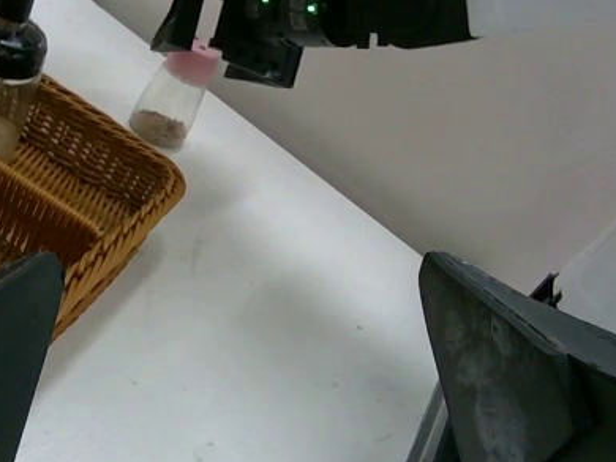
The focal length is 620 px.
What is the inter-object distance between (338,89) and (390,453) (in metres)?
0.489

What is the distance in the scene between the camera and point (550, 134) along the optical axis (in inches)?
28.57

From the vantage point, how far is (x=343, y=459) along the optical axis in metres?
0.429

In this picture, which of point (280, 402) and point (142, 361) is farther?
point (280, 402)

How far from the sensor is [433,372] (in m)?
0.573

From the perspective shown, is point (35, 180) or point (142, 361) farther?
point (35, 180)

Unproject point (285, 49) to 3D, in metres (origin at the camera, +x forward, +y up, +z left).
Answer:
(0.551, 0.165, 0.021)

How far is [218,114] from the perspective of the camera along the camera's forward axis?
2.477ft

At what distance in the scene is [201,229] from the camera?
0.547 metres

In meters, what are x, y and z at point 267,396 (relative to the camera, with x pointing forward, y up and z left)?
(0.435, -0.115, 0.029)

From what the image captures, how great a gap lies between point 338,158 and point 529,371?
750mm

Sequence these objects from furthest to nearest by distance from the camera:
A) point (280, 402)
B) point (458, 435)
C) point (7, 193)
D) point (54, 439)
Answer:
point (280, 402)
point (7, 193)
point (54, 439)
point (458, 435)

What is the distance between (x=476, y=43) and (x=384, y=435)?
18.55 inches

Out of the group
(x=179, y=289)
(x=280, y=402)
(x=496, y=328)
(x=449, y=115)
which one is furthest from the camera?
(x=449, y=115)

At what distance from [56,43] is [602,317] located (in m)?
0.602

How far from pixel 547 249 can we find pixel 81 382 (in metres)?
0.593

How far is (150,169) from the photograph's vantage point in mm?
477

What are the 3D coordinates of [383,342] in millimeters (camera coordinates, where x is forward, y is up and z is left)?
(566, -100, -66)

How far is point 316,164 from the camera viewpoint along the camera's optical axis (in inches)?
33.35

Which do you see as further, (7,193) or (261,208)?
(261,208)

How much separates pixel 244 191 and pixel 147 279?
20.6 cm

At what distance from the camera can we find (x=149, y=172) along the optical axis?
1.575 feet

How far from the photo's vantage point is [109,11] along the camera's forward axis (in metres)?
0.903
